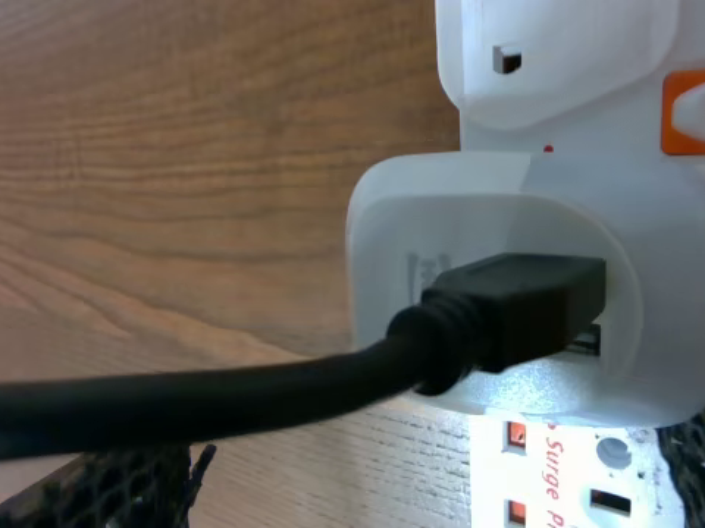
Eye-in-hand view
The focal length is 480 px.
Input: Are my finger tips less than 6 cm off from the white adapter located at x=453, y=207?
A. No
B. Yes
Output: B
